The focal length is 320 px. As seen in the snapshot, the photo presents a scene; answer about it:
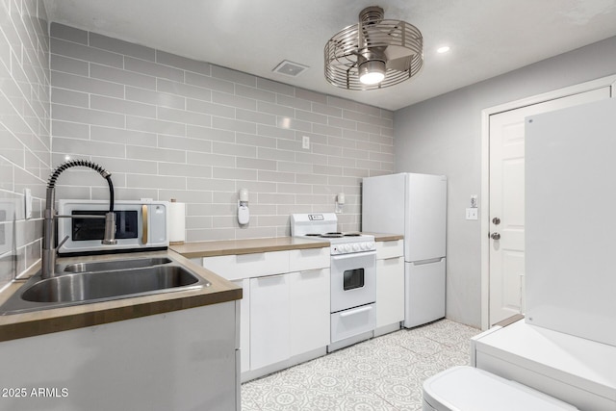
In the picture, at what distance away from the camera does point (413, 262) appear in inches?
119

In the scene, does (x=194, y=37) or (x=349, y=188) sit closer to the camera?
(x=194, y=37)

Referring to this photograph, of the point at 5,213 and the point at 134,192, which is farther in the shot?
the point at 134,192

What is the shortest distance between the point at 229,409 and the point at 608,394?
1.09 metres

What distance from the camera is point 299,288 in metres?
2.35

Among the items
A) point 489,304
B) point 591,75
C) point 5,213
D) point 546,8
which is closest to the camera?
point 5,213

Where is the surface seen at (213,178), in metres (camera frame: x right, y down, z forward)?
(-0.78, -0.22, 2.61)

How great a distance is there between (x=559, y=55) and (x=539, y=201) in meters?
2.01

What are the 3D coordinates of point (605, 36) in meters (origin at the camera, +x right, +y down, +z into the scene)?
(2.06, -1.17, 2.21)

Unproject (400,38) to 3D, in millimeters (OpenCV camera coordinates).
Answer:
(526, -943, 1804)

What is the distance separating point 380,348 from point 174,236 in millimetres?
1860

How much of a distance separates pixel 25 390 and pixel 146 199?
60.8 inches

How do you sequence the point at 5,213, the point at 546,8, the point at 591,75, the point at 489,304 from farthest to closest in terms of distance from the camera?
1. the point at 489,304
2. the point at 591,75
3. the point at 546,8
4. the point at 5,213

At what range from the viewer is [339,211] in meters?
3.38

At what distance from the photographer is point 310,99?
3172 mm

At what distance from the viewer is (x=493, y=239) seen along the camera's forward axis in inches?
115

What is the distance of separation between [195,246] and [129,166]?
75 cm

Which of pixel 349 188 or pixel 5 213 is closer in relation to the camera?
pixel 5 213

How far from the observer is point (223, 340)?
1028 millimetres

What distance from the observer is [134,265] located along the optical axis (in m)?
1.69

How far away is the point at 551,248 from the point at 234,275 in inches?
65.4

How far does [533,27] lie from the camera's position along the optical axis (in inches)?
82.2

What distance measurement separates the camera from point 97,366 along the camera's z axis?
833 millimetres
